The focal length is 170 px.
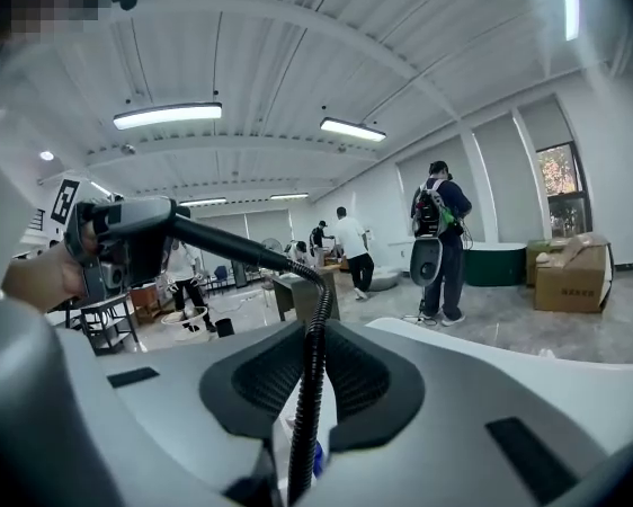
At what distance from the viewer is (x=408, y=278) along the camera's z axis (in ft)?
10.430

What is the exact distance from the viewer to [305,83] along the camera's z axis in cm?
143.1

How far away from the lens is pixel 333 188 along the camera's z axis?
5037 mm

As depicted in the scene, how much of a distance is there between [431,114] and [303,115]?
2.232 m

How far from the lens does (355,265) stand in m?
2.780

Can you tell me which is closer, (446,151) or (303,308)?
(303,308)

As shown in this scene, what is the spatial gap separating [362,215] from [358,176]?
3.537ft

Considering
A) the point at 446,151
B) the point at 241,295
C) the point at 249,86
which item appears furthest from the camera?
the point at 241,295

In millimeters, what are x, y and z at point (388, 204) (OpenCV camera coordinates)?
(1692, -1144, 3753)

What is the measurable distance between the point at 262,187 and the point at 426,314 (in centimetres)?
432.1

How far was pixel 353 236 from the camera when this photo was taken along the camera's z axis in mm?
2689

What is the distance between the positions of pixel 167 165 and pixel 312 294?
3.334m

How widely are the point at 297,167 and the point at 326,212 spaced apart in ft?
6.918

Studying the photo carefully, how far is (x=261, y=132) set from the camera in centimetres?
219.5

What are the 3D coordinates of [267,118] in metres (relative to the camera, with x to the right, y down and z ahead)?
(-0.696, -1.860, 1.930)

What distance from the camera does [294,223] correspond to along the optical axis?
16.011ft

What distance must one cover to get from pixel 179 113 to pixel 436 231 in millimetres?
2684

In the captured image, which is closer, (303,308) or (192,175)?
(303,308)

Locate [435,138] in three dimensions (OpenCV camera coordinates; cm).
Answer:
(227.3, -216.5, 243.5)

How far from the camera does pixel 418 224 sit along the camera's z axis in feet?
4.802

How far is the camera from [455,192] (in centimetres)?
123.2

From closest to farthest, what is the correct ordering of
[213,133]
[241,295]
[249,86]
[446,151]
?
1. [249,86]
2. [213,133]
3. [446,151]
4. [241,295]
